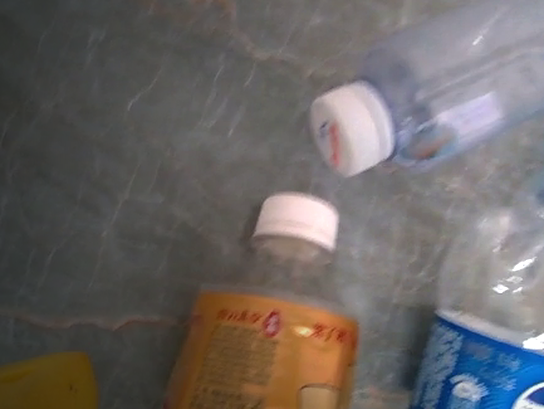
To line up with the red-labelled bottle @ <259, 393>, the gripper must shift left.
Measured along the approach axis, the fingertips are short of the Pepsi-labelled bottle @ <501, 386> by 51 mm.
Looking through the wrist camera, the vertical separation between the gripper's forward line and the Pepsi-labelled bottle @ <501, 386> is 58 mm down.
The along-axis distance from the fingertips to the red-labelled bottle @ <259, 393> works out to 30 mm.
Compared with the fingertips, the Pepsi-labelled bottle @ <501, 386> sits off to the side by 57 mm to the right.
